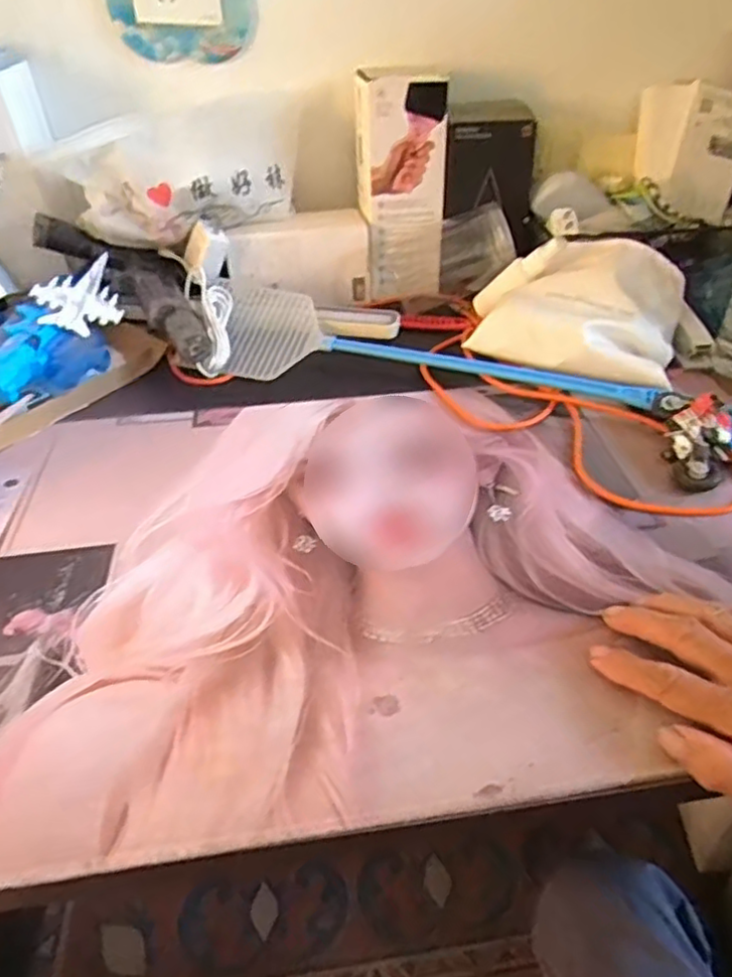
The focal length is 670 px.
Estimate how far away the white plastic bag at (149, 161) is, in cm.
69.7
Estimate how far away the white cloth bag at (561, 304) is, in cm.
68.0
